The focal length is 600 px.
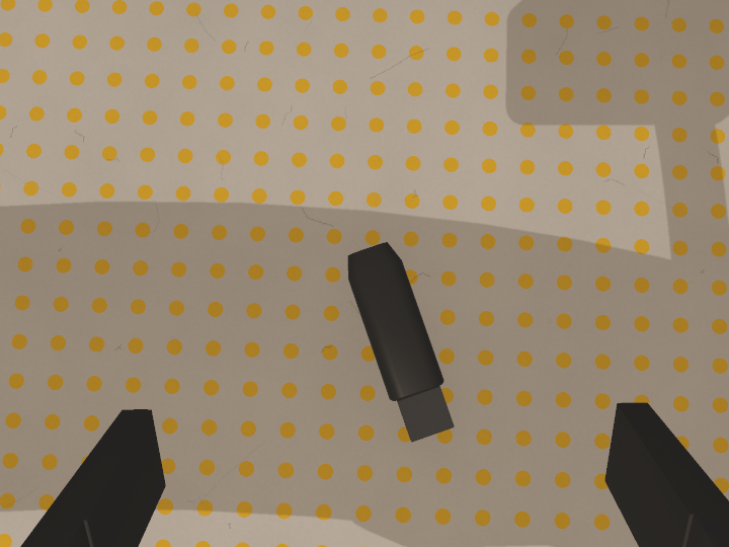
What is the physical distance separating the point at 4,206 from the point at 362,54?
0.373ft

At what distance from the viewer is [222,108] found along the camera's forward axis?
176 mm

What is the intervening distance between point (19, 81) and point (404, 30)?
11.5 cm

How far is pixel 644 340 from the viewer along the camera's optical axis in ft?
0.561

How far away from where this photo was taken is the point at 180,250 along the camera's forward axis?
173 mm

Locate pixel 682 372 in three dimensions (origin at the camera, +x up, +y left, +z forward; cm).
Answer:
(-2.8, -9.1, 17.0)

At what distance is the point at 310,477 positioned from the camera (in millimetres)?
168

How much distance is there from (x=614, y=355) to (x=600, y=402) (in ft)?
0.046

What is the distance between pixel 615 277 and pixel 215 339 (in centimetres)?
11.6

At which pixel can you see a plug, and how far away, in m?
[399, 339], 0.159 m

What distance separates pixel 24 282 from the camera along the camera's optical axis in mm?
173

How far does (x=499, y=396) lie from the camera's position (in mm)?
170

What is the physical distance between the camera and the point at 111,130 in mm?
176

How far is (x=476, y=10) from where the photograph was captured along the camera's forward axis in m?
0.179

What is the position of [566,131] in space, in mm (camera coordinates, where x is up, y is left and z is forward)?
(42, -59, 176)
